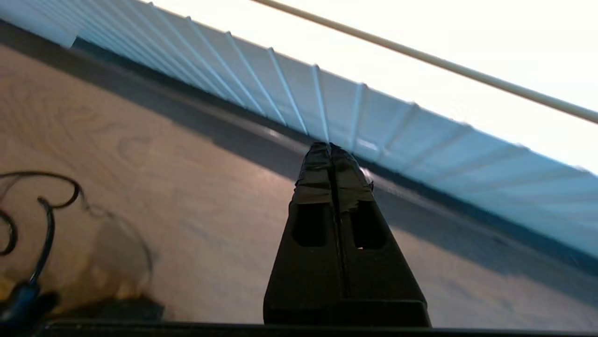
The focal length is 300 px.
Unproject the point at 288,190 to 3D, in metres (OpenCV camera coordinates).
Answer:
(-0.022, 0.039, 0.571)

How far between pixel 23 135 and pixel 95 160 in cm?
18.3

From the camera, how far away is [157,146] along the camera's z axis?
0.61 metres

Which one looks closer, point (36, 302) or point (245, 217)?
point (36, 302)

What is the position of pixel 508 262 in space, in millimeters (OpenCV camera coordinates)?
(350, 155, 500)

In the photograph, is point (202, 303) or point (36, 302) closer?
point (36, 302)

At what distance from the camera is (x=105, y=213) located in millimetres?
609

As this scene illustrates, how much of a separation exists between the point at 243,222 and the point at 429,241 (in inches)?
13.30

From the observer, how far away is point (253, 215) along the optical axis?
571 millimetres

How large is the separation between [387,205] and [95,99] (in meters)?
0.64

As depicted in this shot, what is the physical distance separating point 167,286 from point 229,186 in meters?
0.22

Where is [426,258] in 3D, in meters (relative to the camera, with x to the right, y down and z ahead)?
(0.219, 0.153, 0.520)

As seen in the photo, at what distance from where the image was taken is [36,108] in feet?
2.13

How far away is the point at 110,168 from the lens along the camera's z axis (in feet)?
2.03

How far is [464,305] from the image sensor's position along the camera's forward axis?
0.50 metres

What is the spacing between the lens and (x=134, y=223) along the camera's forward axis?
598mm

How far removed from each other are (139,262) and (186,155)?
0.747 feet

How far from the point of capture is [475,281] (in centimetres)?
50.4

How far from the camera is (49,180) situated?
24.88 inches

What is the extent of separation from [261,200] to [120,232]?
29.7cm
